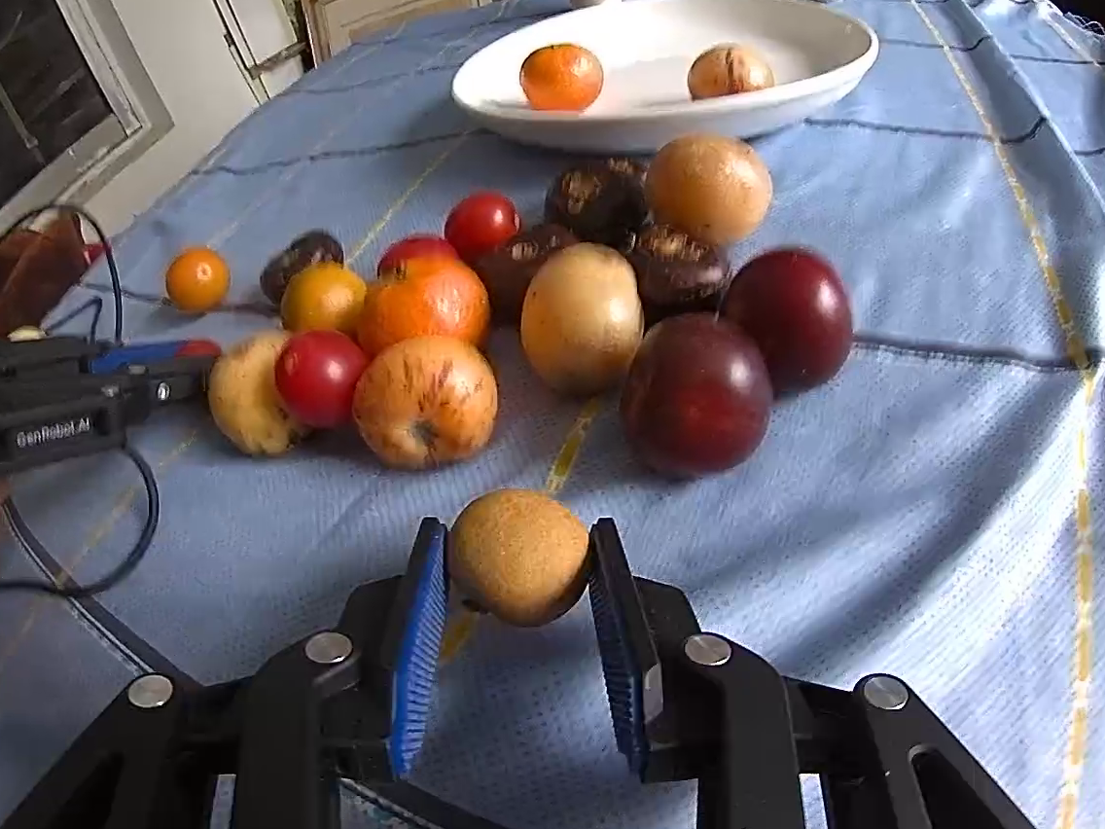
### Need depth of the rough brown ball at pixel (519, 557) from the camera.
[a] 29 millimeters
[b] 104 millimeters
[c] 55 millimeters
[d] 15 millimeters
[b] 104 millimeters

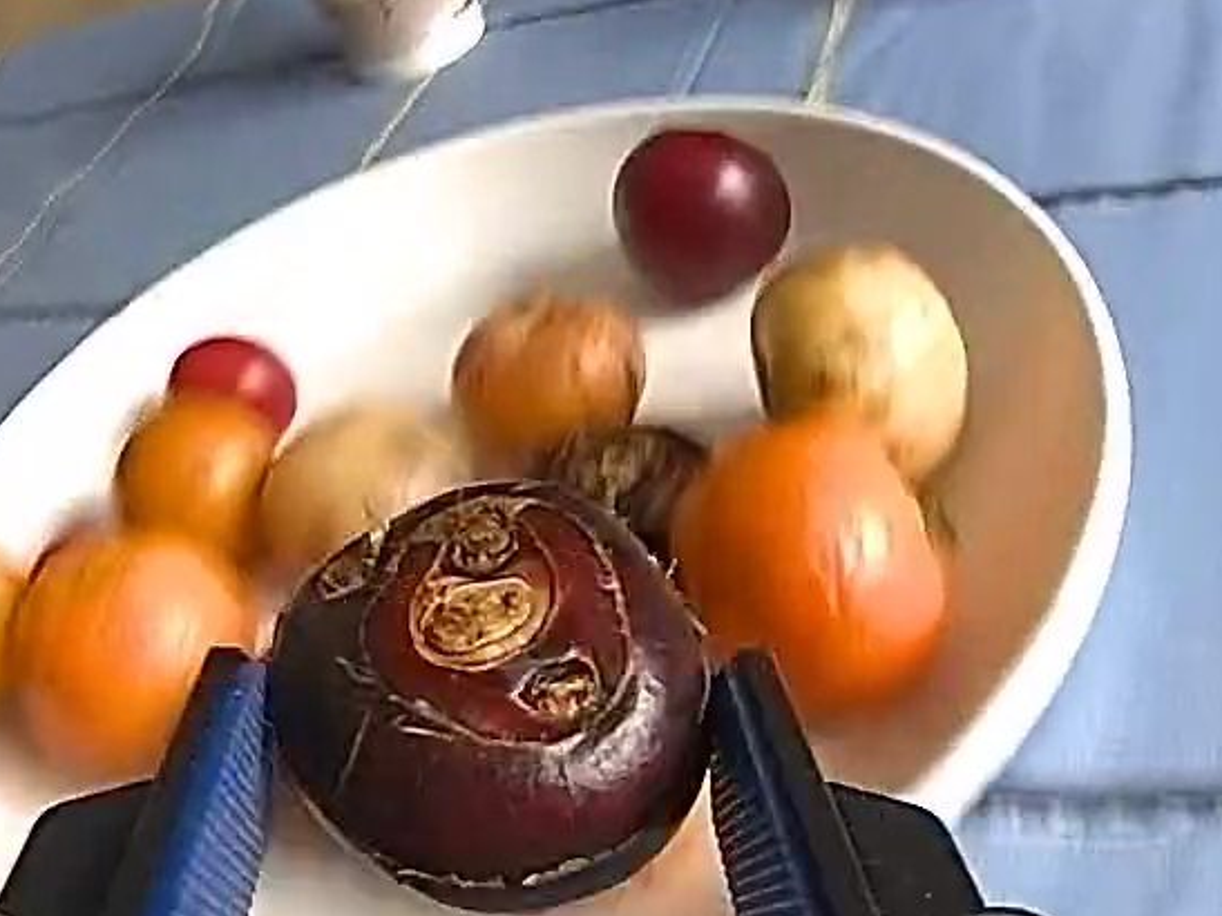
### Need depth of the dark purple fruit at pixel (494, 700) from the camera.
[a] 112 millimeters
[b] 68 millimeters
[a] 112 millimeters

